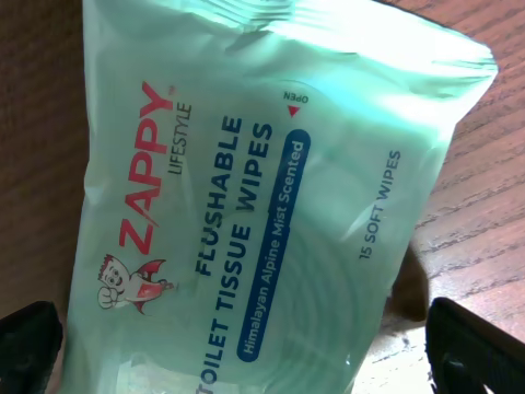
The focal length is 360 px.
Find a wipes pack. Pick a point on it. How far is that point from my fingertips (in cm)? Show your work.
Where the fingertips would meet: at (224, 323), depth ~ 9.5 cm
Wipes pack: at (257, 208), depth ~ 7.0 cm
Forward = object depth - fingertip depth = 7.0 - 9.5 = -2.5 cm
Right of the fingertips ~ 0.7 cm
Down from the fingertips ~ -3.2 cm
Straight-line distance = sqrt(forward**2 + right**2 + down**2) = sqrt((-2.5)**2 + 0.7**2 + (-3.2)**2) = 4.1 cm
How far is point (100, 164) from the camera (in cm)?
7.1
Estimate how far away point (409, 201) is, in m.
0.073
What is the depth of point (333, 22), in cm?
7.3
